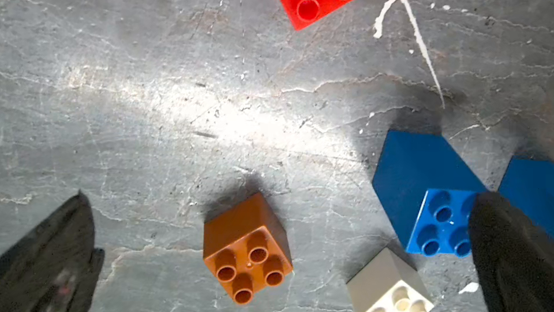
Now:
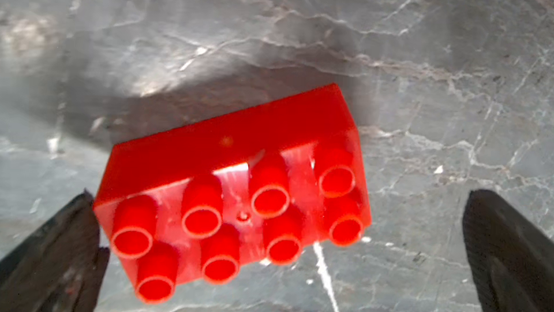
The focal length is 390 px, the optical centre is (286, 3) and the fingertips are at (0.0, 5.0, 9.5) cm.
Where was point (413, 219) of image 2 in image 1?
out of view
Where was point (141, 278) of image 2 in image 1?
[296, 2]
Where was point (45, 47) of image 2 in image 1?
out of view
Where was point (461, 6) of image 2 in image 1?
out of view
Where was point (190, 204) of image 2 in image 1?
out of view
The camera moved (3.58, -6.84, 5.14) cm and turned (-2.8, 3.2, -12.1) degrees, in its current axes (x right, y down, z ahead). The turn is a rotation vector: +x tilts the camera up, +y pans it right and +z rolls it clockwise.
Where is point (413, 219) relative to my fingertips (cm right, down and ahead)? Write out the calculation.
In image 1: out of view, so can't triangulate
Estimated depth ≈ 13.4 cm
Right of the camera ≈ 4.4 cm
Down from the camera ≈ 6.9 cm
Offset = (right, down, depth) - fingertips = (4.4, 6.9, 13.4) - (0.0, 5.0, 9.5) = (4.4, 1.9, 3.9) cm
If I closed now, would that point be between the fingertips? no
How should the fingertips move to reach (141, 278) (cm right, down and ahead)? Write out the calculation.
In image 1: (296, 2)
Lens distortion: small
Without the rotation = (296, 2) rotated by (2.8, -3.2, 12.1) degrees = (276, -17)
Disparity in y = -17 - 278 = -295 px
Pixels from centre = -17 - 3 = -20 px
Depth = (focal length * move down - pixels from centre * move ahead) / disparity = (390 * (-6.84) - (-20) * 5.14) / (-295) = (-2667.6 - (-102.8)) / (-295) = -2564.8 / (-295) = 8.7 cm
Right of the camera ≈ -3.3 cm
Down from the camera ≈ 5.7 cm
Offset = (right, down, depth) - fingertips = (-3.3, 5.7, 8.7) - (0.0, 5.0, 9.5) = (-3.3, 0.7, -0.8) cm
If I closed now, would that point be between the fingertips? maybe
